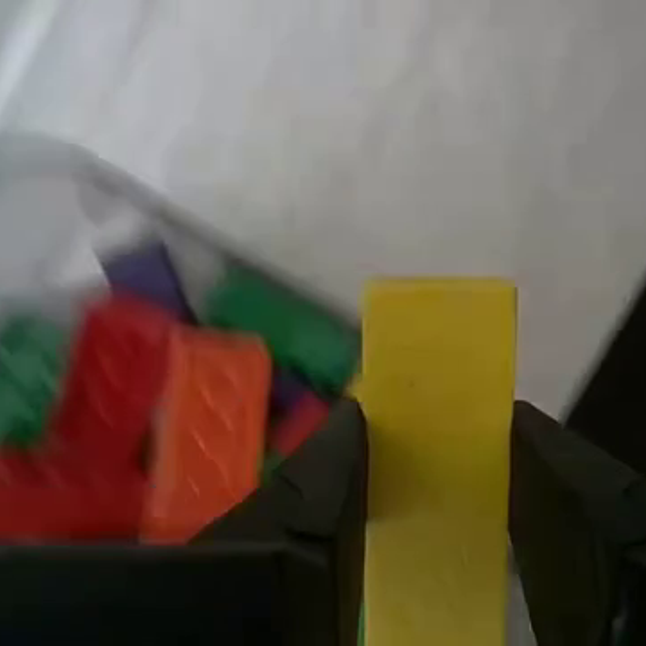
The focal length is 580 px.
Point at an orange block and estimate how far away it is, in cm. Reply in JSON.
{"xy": [210, 415], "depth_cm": 20.6}
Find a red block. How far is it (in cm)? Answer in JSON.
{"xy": [112, 388], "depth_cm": 21.9}
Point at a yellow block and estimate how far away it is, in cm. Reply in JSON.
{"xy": [438, 323], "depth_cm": 9.6}
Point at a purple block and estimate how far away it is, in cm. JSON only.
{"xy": [139, 270], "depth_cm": 23.2}
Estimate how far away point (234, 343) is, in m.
0.211
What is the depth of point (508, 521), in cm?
9.1
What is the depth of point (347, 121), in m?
0.257
